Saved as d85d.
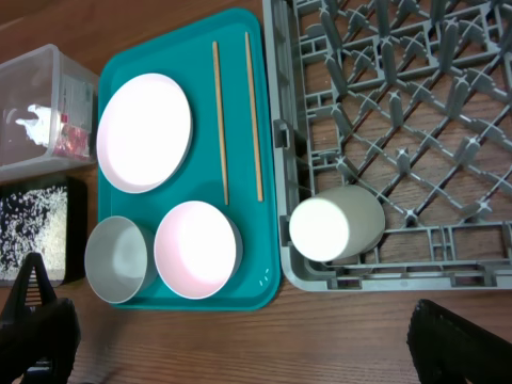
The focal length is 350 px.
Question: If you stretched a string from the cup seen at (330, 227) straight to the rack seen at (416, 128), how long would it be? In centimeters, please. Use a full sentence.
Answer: Between the cup seen at (330, 227) and the rack seen at (416, 128), the distance is 16.4 cm.

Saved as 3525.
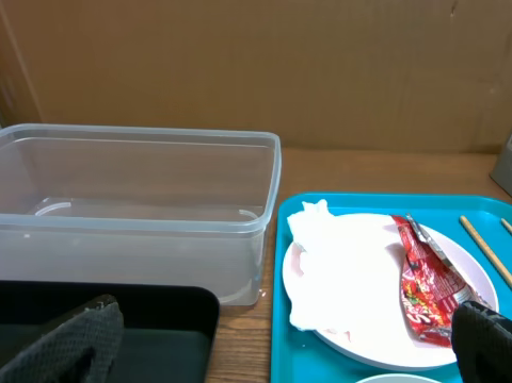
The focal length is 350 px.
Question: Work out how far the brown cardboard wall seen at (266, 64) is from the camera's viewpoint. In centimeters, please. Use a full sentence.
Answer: The camera sees the brown cardboard wall seen at (266, 64) at a depth of 55.4 cm.

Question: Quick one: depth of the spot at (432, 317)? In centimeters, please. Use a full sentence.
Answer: The spot at (432, 317) appears at a camera distance of 26.7 cm.

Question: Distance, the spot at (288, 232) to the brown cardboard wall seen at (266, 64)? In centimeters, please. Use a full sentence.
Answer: Between the spot at (288, 232) and the brown cardboard wall seen at (266, 64), the distance is 30.0 cm.

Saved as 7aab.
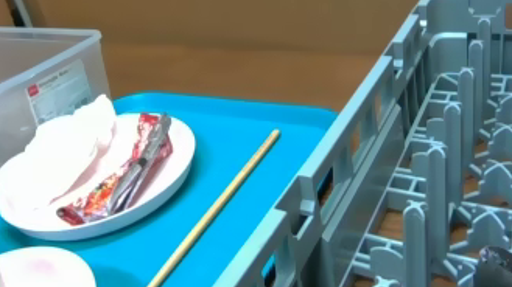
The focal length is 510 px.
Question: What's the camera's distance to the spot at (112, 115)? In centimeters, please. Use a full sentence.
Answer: The camera depth at the spot at (112, 115) is 52.2 cm.

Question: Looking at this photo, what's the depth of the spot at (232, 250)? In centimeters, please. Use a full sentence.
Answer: The spot at (232, 250) is at a depth of 37.3 cm.

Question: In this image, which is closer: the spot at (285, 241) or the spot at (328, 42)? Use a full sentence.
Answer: Of the spot at (285, 241) and the spot at (328, 42), the one in front from the camera's view is the spot at (285, 241).

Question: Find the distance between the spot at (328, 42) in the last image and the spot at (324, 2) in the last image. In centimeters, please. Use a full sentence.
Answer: The spot at (328, 42) in the last image and the spot at (324, 2) in the last image are 5.5 cm apart.

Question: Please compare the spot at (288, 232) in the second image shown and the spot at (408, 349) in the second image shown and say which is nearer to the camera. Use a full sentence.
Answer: Out of the spot at (288, 232) in the second image shown and the spot at (408, 349) in the second image shown, closest to the camera is the spot at (408, 349) in the second image shown.

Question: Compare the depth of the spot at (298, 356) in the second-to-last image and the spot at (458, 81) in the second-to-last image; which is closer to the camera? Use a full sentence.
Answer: Of the spot at (298, 356) in the second-to-last image and the spot at (458, 81) in the second-to-last image, nearest the camera position is the spot at (298, 356) in the second-to-last image.

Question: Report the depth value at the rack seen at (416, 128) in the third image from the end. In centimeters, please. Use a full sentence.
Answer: Relative to the camera, the rack seen at (416, 128) in the third image from the end sits at a depth of 37.6 cm.

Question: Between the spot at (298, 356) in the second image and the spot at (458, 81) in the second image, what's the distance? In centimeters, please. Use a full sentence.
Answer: Measured point to point, the spot at (298, 356) in the second image and the spot at (458, 81) in the second image are 49.7 cm apart.

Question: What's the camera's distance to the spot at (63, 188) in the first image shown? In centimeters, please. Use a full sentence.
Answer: The estimated depth of the spot at (63, 188) in the first image shown from the camera is 60.5 cm.

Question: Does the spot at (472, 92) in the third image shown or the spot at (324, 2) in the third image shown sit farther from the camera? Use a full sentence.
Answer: When the spot at (472, 92) in the third image shown and the spot at (324, 2) in the third image shown are compared by camera distance, the farther is the spot at (324, 2) in the third image shown.

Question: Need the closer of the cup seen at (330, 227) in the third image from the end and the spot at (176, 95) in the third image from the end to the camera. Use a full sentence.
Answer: When the cup seen at (330, 227) in the third image from the end and the spot at (176, 95) in the third image from the end are compared by distance to the camera, the closer is the cup seen at (330, 227) in the third image from the end.

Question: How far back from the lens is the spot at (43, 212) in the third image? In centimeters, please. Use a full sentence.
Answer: The z-distance from the camera to the spot at (43, 212) in the third image is 43.8 cm.

